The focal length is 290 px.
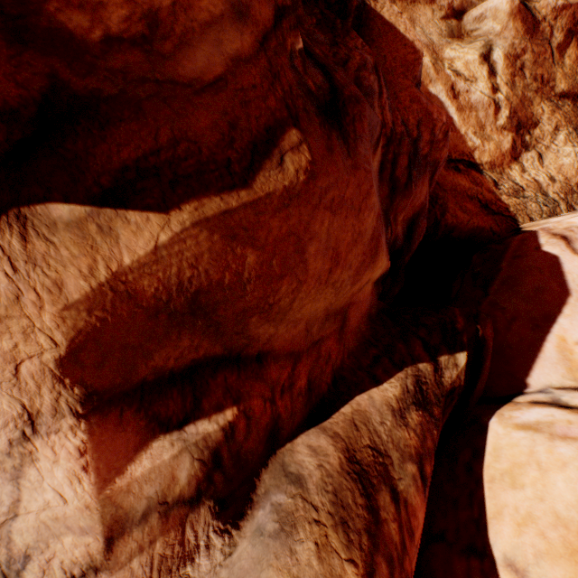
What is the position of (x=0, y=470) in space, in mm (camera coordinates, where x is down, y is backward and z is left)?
(1103, -1752, 1749)

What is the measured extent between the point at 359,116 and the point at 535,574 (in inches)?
190

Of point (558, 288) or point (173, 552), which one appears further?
point (558, 288)

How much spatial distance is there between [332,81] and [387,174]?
6.12 ft

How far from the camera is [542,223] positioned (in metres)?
8.42

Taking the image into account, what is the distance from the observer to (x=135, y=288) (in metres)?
2.04

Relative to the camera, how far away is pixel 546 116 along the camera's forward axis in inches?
384

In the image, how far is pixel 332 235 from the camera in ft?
9.16

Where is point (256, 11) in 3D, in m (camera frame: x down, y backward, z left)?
(-2.45, -2.55, 0.28)

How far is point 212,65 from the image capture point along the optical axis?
2.33 meters

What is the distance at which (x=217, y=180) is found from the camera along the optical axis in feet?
7.44

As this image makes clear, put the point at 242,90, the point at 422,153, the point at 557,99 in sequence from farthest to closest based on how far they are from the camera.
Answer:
the point at 557,99
the point at 422,153
the point at 242,90

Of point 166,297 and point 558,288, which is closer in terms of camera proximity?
point 166,297

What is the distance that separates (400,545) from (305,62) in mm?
4295

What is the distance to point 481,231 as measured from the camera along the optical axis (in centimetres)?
944

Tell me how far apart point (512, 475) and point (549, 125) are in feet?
38.6

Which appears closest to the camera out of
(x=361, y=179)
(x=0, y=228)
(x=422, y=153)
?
(x=0, y=228)

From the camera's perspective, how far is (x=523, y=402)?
4.47 m

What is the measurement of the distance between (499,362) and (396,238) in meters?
3.02

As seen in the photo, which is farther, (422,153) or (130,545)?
(422,153)

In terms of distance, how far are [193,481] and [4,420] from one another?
4.15 feet

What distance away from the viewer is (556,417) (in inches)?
154

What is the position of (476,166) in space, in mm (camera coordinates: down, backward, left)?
(-3993, -9430, -6115)
